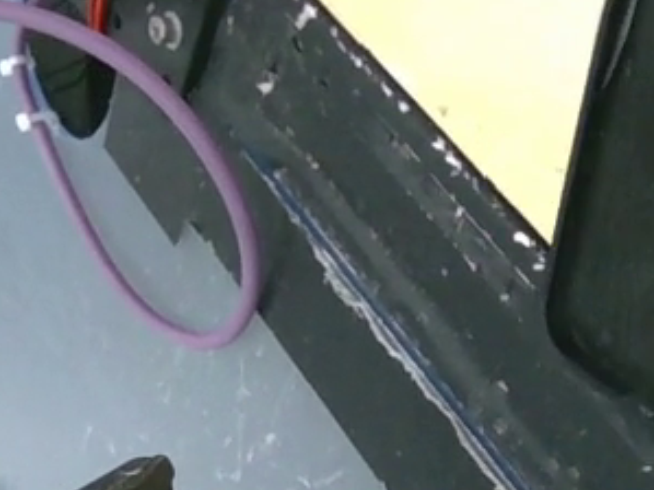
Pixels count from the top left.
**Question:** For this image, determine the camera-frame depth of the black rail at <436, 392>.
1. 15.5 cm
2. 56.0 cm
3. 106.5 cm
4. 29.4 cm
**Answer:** 4

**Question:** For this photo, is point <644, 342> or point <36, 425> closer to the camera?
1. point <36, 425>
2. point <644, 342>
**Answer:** 2

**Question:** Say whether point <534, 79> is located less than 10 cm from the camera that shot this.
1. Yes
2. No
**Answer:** 2

